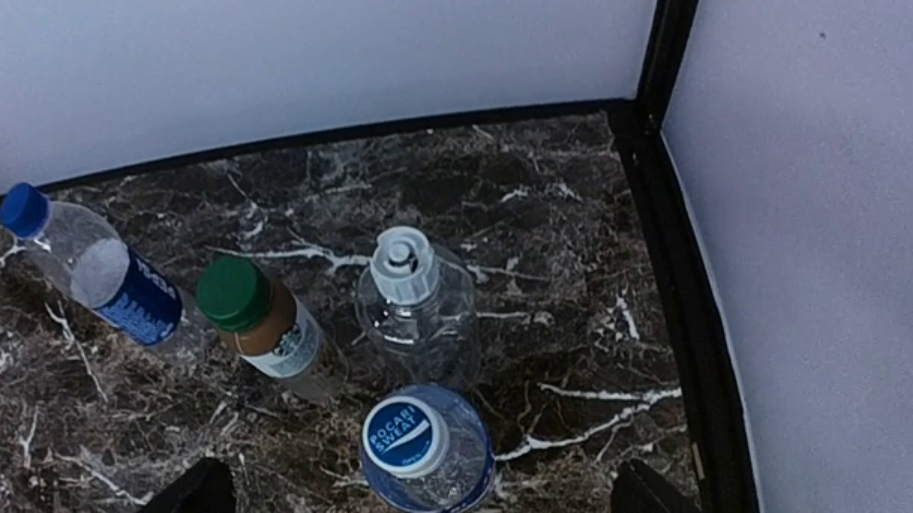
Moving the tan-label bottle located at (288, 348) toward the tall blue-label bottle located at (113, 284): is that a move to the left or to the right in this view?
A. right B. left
B

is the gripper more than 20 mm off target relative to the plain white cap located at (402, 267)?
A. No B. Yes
B

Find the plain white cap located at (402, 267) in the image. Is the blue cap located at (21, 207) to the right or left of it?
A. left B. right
A

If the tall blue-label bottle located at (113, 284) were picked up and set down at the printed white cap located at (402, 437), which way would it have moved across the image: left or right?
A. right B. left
A

